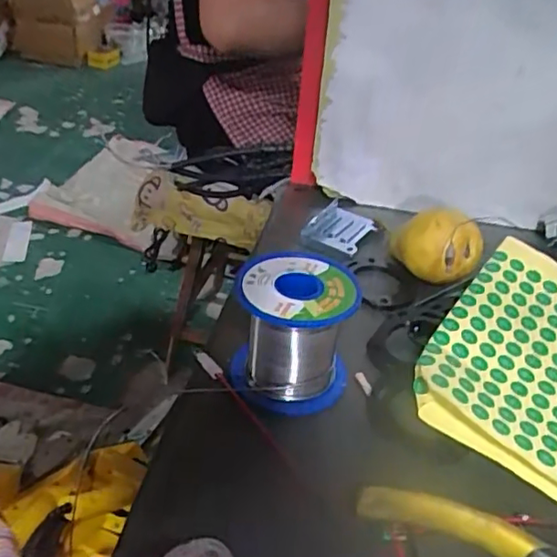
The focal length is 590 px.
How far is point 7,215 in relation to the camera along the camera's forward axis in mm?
1926

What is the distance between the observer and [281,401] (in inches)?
12.53

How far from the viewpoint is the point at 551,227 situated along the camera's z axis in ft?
1.572

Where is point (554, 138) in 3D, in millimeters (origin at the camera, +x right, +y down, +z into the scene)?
(228, -116, 486)

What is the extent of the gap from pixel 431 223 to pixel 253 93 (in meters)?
0.661

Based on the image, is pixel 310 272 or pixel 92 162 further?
pixel 92 162

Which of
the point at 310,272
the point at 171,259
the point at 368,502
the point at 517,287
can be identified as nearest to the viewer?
the point at 368,502

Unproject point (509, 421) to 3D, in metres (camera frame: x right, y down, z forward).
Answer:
(0.118, 0.073, 0.300)

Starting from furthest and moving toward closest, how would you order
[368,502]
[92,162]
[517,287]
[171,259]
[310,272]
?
[92,162]
[171,259]
[517,287]
[310,272]
[368,502]

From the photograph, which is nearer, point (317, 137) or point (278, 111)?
point (317, 137)

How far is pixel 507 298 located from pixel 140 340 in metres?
1.260

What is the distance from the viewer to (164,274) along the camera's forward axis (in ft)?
5.733

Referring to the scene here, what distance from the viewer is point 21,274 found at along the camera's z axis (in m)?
1.697

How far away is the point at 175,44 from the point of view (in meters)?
1.066

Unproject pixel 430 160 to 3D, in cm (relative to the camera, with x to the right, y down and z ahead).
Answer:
(12.9, -10.0, 50.0)

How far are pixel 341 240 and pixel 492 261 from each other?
122mm

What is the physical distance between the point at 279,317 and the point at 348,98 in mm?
260

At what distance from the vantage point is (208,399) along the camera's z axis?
31.6cm

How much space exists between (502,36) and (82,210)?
1639 mm

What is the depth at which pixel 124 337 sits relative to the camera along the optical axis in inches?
59.93

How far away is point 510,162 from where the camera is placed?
0.499m

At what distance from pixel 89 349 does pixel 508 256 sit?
4.110 ft

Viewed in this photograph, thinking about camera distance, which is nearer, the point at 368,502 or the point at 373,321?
the point at 368,502
